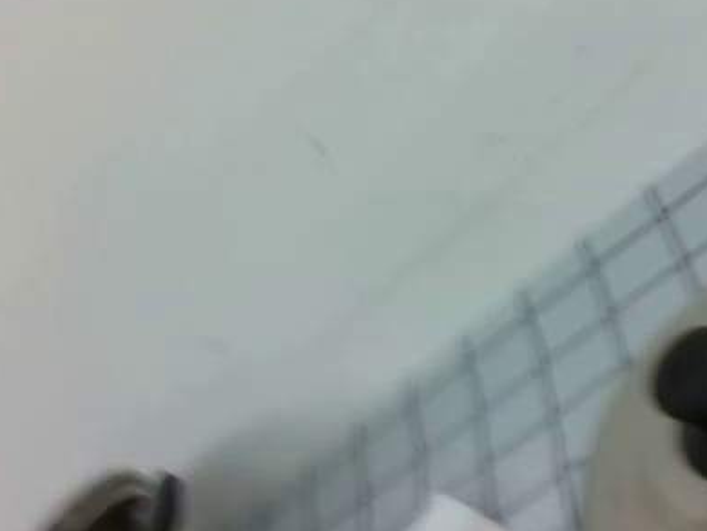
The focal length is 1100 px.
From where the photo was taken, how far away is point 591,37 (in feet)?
1.889

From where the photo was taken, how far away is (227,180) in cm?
61.8

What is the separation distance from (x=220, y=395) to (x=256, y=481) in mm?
80

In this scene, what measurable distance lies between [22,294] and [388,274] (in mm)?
216

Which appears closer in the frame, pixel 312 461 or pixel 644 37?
pixel 644 37

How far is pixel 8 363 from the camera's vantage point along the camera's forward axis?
690mm

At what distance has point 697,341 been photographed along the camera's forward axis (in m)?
0.404

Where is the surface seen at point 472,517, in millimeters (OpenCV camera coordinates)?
(58, 124, 538)

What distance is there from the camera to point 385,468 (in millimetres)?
649

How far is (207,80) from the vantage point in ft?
1.914

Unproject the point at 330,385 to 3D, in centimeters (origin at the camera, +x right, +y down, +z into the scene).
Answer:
(-1.5, 7.7, 70.9)

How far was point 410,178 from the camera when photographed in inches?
24.49

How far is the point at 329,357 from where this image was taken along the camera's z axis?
2.280 ft

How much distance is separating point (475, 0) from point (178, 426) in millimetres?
340

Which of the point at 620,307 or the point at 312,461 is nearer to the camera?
the point at 620,307

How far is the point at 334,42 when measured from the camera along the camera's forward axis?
574 mm

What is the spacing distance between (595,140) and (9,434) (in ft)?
1.369

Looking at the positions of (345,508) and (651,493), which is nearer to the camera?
(651,493)

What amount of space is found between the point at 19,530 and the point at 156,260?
262mm

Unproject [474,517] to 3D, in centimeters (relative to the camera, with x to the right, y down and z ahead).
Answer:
(5.9, 12.4, 53.8)

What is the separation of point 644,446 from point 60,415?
0.389 meters
